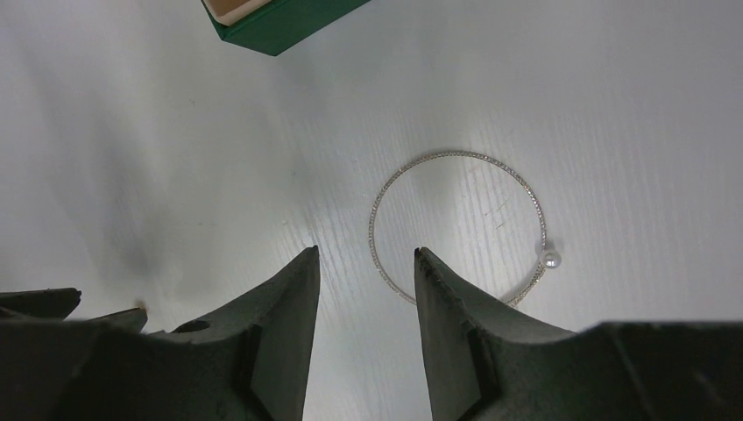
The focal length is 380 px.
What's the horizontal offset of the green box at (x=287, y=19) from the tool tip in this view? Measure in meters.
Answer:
0.036 meters left
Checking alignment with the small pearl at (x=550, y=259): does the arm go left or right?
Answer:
right
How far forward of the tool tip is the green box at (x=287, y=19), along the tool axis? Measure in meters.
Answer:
0.098 meters
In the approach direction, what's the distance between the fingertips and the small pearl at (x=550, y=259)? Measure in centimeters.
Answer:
3.8 centimeters
